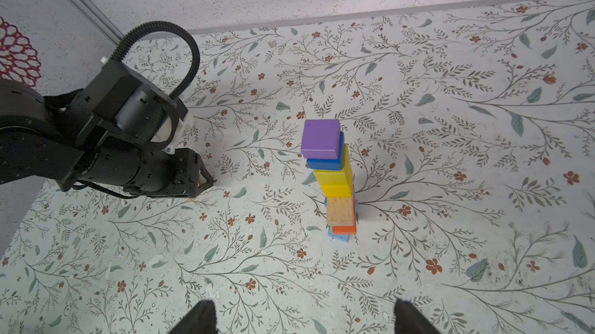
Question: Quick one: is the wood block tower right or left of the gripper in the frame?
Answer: right

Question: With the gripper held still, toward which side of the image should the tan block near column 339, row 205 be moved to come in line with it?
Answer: left

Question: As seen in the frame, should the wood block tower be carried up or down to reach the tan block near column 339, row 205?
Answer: down

